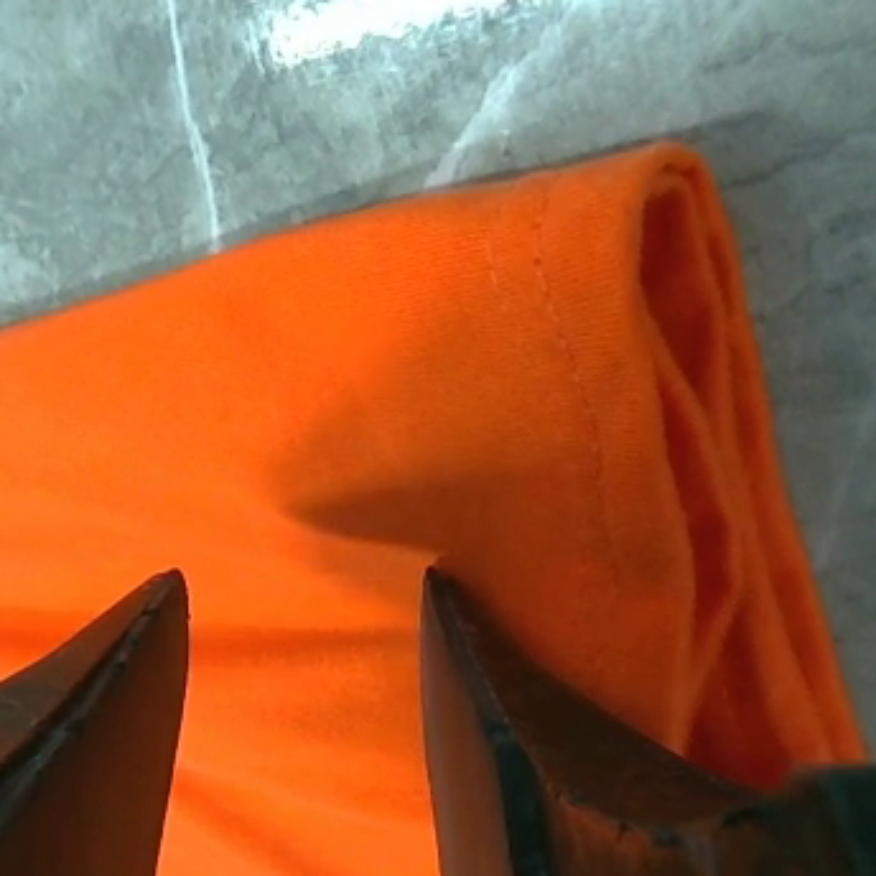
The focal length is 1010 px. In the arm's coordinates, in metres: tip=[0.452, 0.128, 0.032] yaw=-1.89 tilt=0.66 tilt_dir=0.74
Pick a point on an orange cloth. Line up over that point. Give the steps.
Orange cloth: pixel (500, 383)
Spot straight below the gripper: (332, 570)
Gap right in the image: about 0.026 m
Gap up in the image: about 0.041 m
Image right, in the arm's axes = (cos(yaw), sin(yaw)) = (cos(-1.89), sin(-1.89)) = (-0.314, -0.949)
Image up, in the arm's axes = (-sin(yaw), cos(yaw)) = (0.949, -0.314)
Move = gap right * image right + gap up * image up = 0.026 * (-0.314, -0.949) + 0.041 * (0.949, -0.314) = (0.031, -0.038) m
Goal = tip + move = (0.452, 0.128) + (0.031, -0.038) = (0.483, 0.090) m
Distance to move = sqrt(0.031^2 + (-0.038)^2) = 0.049 m
Lined up already (within 0.02 m)? 0.049 >= 0.02, so no
